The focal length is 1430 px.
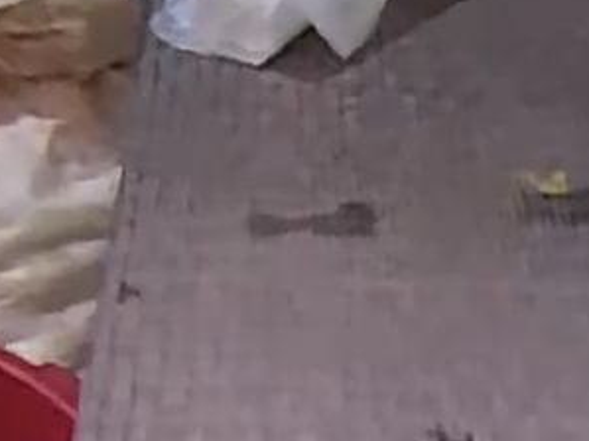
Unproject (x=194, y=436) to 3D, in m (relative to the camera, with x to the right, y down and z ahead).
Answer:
(-0.035, 0.075, 0.506)

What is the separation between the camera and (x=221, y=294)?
56.4 centimetres

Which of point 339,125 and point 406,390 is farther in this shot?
point 339,125

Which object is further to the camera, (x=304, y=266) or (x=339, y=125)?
(x=339, y=125)

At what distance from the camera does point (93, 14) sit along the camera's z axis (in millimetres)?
1411

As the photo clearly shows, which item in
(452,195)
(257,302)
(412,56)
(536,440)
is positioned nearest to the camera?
(536,440)

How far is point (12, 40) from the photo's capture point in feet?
4.39

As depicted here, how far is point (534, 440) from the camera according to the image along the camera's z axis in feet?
1.66

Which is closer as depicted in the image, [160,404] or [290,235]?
[160,404]

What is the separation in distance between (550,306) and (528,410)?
61 millimetres

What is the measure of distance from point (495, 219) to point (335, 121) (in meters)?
0.09

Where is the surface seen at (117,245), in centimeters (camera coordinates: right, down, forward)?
(-7.1, 1.0, 58.8)

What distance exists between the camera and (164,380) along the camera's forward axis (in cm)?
52.9

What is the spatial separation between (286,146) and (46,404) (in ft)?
0.76

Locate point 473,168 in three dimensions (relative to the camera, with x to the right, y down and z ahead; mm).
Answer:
(80, -23, 633)

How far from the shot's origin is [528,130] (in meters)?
0.65

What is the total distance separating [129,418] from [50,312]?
3.008ft

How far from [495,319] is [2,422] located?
0.33m

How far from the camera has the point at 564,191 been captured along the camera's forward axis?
2.068 ft

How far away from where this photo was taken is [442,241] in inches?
23.49

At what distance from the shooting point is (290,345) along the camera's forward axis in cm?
54.5

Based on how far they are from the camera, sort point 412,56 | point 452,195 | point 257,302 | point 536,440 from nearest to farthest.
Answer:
point 536,440, point 257,302, point 452,195, point 412,56

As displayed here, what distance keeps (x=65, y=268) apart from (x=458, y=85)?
80.0 cm
